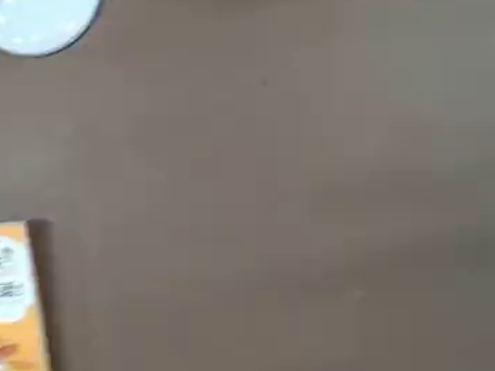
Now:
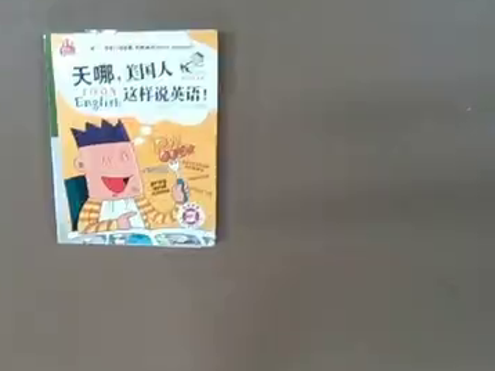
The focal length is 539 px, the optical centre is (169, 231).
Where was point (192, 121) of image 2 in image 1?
[10, 318]
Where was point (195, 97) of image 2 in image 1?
[9, 293]
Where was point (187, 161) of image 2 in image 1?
[11, 361]
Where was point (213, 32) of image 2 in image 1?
[19, 225]
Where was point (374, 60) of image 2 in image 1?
[200, 235]
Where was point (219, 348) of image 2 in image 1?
out of view
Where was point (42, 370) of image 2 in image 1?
out of view
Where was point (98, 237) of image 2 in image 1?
out of view
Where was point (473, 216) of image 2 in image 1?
out of view
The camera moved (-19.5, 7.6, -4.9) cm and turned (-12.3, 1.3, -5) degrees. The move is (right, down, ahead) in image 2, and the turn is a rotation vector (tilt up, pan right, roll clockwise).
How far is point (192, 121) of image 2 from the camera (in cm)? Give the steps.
In image 1: (10, 318)
Lens distortion: small
Without the rotation = (10, 318) rotated by (12.3, -1.3, 5) degrees = (-4, 187)
Parallax in x = -4 - 192 = -196 px
Pixels from centre = -4 - 169 = -173 px
Depth = (focal length × move right - pixels from centre × move ahead) / parallax = (539 × (-19.5) - (-173) × (-4.9)) / (-196) = (-10510.5 - 847.7) / (-196) = -11358.2 / (-196) = 58.0 cm
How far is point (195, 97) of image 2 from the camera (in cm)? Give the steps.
In image 1: (9, 293)
Lens distortion: small
Without the rotation = (9, 293) rotated by (12.3, -1.3, 5) degrees = (-4, 162)
Parallax in x = -4 - 195 = -199 px
Pixels from centre = -4 - 169 = -173 px
Depth = (focal length × move right - pixels from centre × move ahead) / parallax = (539 × (-19.5) - (-173) × (-4.9)) / (-199) = (-10510.5 - 847.7) / (-199) = -11358.2 / (-199) = 57.1 cm
